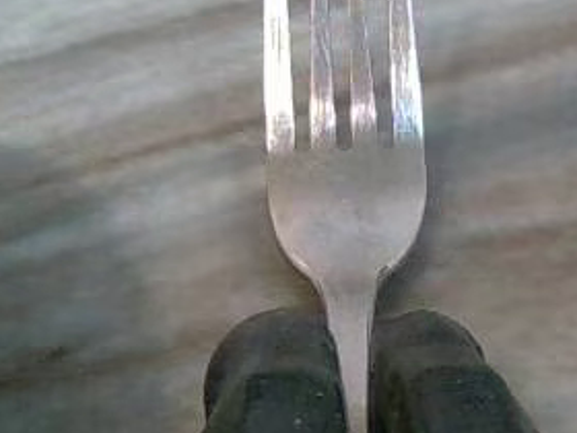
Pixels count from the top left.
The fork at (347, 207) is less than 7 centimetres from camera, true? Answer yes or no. No
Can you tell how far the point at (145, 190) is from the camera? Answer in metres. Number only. 0.128
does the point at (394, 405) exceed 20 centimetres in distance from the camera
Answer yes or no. No
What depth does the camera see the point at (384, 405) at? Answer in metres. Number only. 0.086
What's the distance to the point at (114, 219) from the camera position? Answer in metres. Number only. 0.126
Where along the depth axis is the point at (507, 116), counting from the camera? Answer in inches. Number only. 4.8
